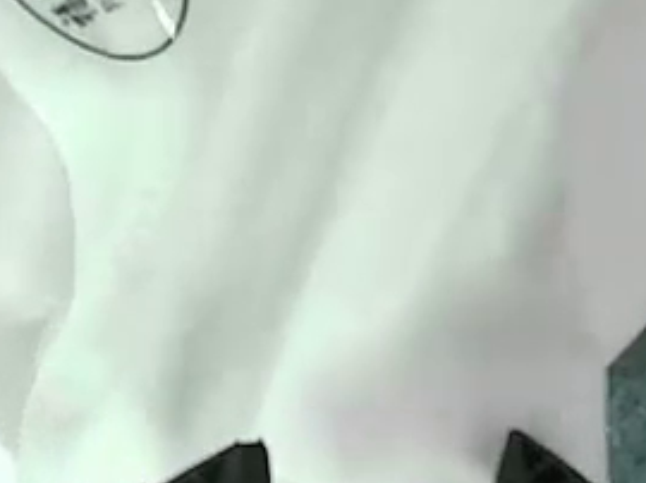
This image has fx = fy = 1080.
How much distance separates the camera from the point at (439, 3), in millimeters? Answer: 152 millimeters
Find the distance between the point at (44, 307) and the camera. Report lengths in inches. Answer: 6.6 inches
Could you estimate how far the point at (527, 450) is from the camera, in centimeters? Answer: 12.8 centimeters
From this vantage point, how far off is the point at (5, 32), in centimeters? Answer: 14.5 centimeters
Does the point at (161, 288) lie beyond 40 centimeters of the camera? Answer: no
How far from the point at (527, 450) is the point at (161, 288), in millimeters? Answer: 61 millimeters
